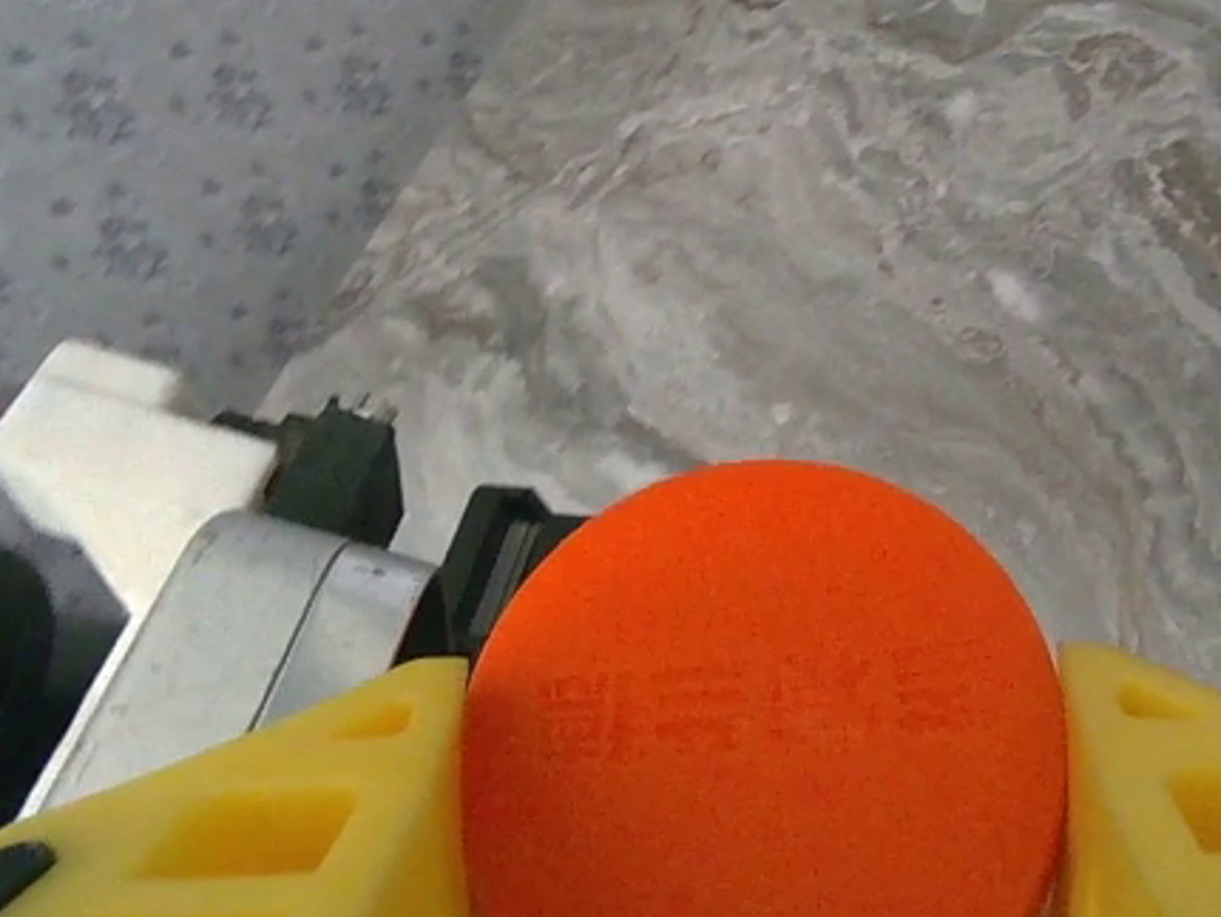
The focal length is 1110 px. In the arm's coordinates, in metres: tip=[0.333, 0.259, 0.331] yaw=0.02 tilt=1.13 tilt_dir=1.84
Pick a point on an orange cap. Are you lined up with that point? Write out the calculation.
Orange cap: pixel (762, 714)
Where the gripper would land if lowered vertically: (757, 722)
Offset right in the image ≈ 0.007 m
Offset up in the image ≈ -0.003 m
Image right, in the arm's axes = (cos(yaw), sin(yaw)) = (cos(0.02), sin(0.02)) = (1.000, 0.020)
Image up, in the arm's axes = (-sin(yaw), cos(yaw)) = (-0.020, 1.000)
Move = offset right × image right + offset up × image up = 0.007 × (1.000, 0.020) + (-0.003) × (-0.020, 1.000) = (0.007, -0.003) m
Goal = tip + move = (0.333, 0.259) + (0.007, -0.003) = (0.340, 0.256) m
Distance to move = √(0.007² + (-0.003)²) = 0.008 m
Lined up (within 0.02 m)? 0.008 < 0.02, so yes
